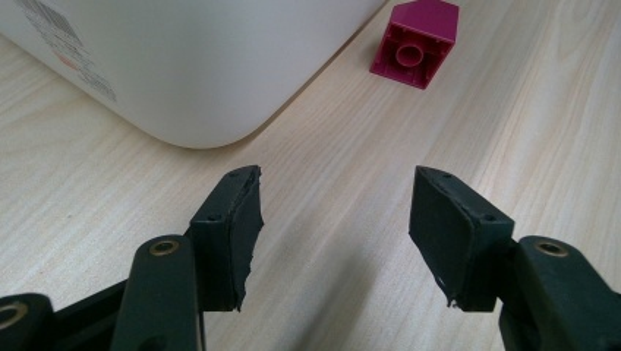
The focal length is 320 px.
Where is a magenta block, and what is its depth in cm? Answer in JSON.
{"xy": [416, 44], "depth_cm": 15.0}
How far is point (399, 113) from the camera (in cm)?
16.2
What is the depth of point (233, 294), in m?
0.066
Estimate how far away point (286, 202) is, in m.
0.131
